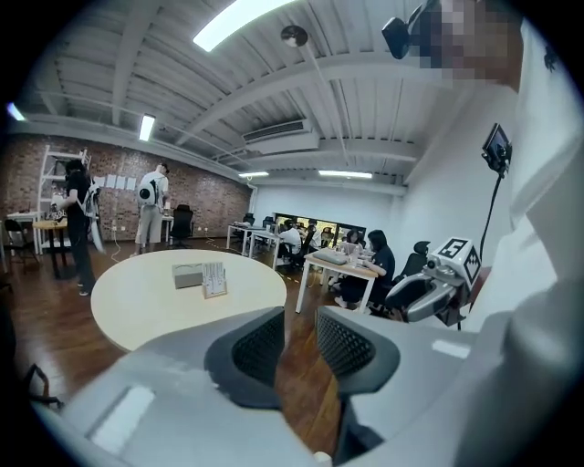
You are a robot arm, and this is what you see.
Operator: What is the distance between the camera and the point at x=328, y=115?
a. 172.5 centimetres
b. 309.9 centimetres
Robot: a.
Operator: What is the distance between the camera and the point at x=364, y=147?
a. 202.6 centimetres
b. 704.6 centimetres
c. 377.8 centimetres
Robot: a.
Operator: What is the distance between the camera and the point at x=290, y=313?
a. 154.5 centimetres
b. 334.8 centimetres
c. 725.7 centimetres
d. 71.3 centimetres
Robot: a.
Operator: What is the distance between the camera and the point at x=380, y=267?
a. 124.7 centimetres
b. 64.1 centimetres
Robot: a.
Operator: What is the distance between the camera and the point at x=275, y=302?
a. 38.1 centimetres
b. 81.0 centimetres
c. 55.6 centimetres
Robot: c.
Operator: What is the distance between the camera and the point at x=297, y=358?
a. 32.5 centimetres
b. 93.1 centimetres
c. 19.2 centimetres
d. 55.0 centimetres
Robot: b.
